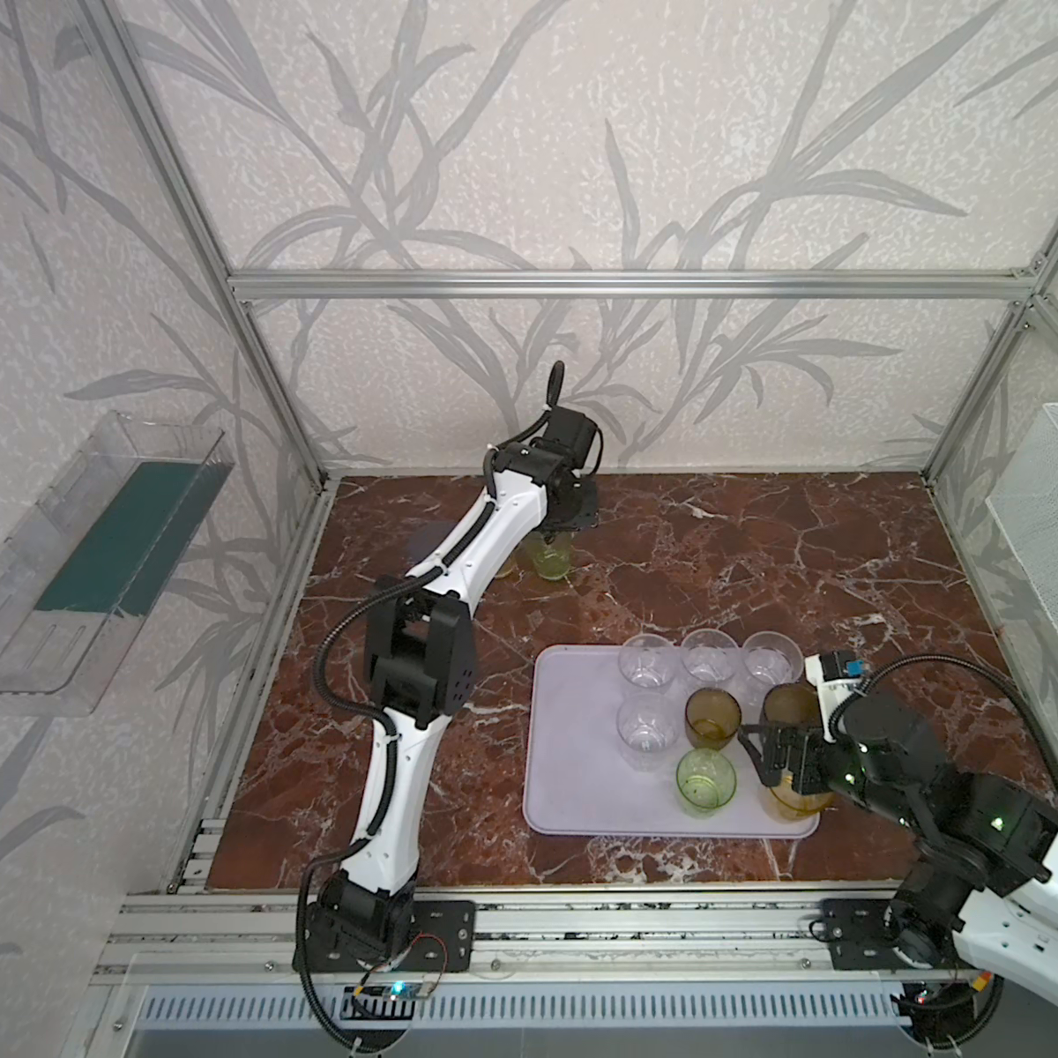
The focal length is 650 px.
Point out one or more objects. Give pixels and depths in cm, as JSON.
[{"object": "olive green textured cup", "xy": [711, 718], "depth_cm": 90.6}, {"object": "clear cup", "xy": [709, 656], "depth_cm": 94.0}, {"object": "lilac plastic tray", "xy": [605, 744], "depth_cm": 90.0}, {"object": "green cup back", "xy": [706, 778], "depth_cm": 86.5}, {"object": "clear cup", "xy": [646, 659], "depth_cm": 92.7}, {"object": "clear faceted cup", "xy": [775, 657], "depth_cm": 94.0}]
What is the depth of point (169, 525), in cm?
67.6
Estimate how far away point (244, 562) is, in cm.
105.8
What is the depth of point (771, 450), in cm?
126.2
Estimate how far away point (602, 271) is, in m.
0.97
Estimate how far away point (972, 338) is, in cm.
106.7
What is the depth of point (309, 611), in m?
1.04
